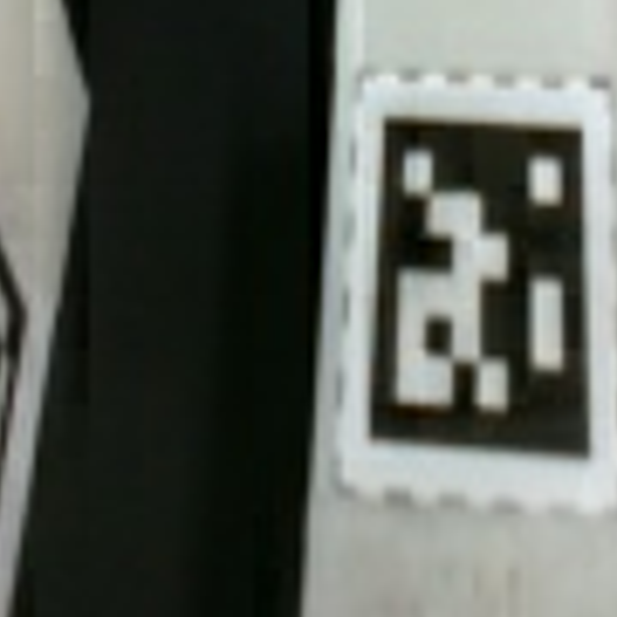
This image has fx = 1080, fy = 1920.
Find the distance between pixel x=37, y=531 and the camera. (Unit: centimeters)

13.1 cm.

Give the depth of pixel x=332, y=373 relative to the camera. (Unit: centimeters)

9.8 cm.

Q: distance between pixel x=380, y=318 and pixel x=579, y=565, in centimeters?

2.1 cm.

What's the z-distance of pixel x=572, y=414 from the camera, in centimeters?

9.4 cm.

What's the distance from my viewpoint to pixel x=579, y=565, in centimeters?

9.1 cm.

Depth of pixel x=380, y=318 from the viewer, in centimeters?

9.9 cm.

